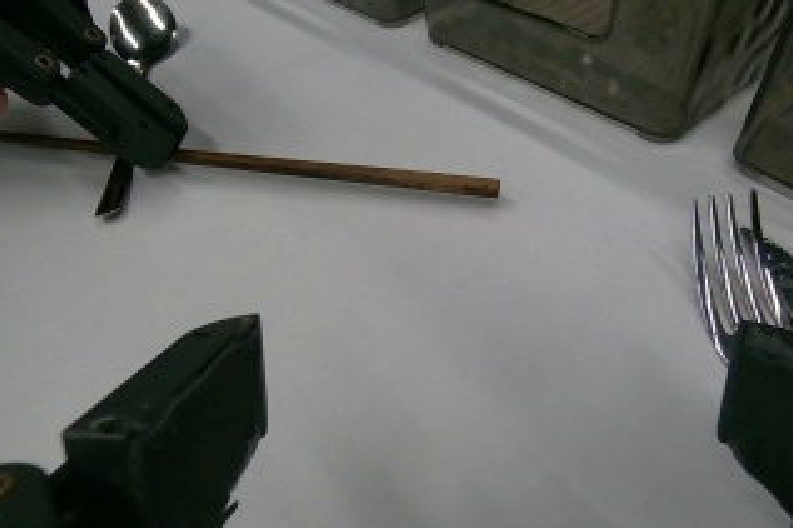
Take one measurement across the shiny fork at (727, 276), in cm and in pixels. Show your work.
Real span ≈ 2.1 cm
Edge pixels: (699, 284), (764, 267)
Apparent span = √((764 − 699)² + (284 − 267)²) = 67 px
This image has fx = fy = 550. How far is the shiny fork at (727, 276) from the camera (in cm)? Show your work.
Distance = focal length × real span / apparent span = 550 × 2.1 / 67 = 17.2 cm
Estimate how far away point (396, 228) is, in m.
0.197
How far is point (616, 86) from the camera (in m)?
0.213
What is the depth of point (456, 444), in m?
0.142
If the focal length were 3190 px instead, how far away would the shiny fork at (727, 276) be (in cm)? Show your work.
Distance = focal length × real span / apparent span = 3190 × 2.1 / 67 = 100.0 cm
